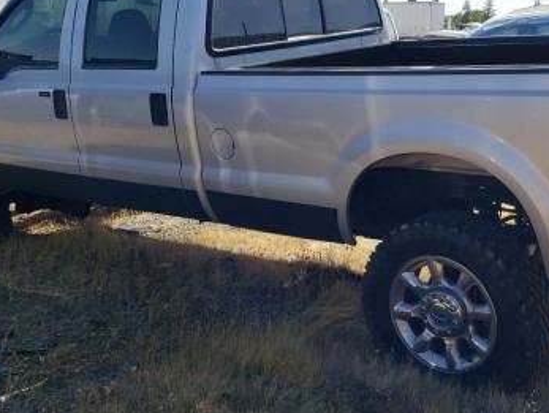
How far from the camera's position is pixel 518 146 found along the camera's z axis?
3.25 m

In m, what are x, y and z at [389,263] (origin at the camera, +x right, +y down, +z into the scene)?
(0.55, 0.27, 3.88)

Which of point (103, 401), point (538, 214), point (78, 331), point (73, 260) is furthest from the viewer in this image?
point (73, 260)

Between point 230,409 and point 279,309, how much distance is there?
131cm

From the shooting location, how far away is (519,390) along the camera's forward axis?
3.65 metres

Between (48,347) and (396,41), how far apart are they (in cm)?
307

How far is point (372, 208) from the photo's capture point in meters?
4.19

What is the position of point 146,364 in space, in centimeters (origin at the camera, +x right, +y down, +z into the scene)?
(-64, 79, 421)

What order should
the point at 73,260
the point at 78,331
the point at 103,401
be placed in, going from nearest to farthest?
the point at 103,401 < the point at 78,331 < the point at 73,260

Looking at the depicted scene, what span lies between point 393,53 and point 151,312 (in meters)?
2.39

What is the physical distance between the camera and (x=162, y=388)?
3.92 metres

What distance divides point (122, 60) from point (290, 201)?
1.44 m

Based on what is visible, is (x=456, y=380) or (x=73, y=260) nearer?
(x=456, y=380)

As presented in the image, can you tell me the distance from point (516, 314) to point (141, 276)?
2.85 meters

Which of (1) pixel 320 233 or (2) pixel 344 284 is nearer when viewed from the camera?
(1) pixel 320 233

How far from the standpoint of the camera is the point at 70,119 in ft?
17.1

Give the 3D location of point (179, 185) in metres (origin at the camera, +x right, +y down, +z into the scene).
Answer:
(-0.53, -0.12, 4.69)

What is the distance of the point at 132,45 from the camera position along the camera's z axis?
4.85 meters

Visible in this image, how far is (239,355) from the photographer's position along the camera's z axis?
419 cm

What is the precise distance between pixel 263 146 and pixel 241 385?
118 centimetres

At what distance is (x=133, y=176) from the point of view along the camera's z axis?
16.2 feet

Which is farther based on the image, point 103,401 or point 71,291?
point 71,291

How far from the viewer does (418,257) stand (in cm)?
377
